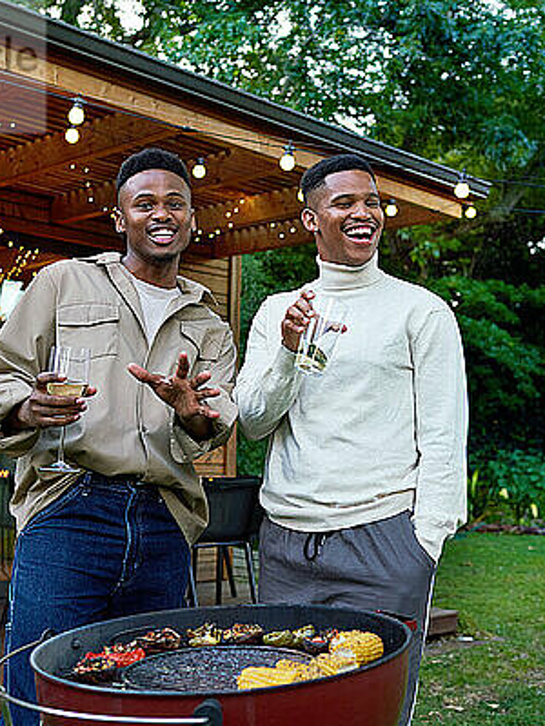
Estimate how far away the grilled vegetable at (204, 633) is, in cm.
165.7
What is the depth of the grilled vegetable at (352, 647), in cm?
149.1
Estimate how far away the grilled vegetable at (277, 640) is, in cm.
164.2
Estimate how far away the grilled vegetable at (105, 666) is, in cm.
146.7
